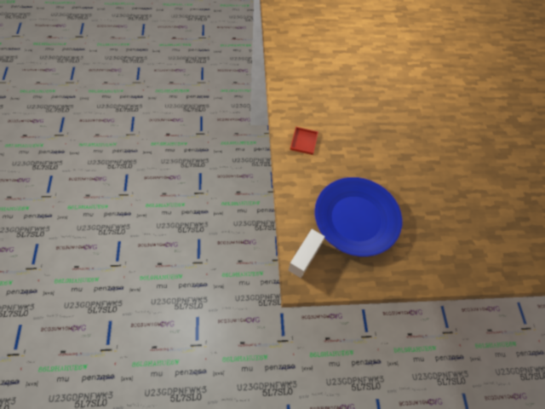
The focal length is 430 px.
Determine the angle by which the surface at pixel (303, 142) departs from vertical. 90°
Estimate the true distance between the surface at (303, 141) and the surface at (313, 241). 31.0cm
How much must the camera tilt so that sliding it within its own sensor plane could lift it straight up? 62°
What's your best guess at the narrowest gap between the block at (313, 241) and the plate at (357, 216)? 0.8cm
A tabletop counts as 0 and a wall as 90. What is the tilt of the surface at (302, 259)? 1°
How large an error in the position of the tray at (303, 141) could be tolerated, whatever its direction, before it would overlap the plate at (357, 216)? 10.2cm
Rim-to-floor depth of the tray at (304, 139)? 0.8cm
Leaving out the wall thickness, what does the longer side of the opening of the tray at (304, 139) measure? 6.6cm
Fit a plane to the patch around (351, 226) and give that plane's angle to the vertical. 90°
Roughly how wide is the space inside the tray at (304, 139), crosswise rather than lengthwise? 5.7cm
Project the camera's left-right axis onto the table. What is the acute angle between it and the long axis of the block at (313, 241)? 58°
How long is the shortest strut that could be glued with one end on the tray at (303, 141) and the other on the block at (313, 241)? 23.4cm
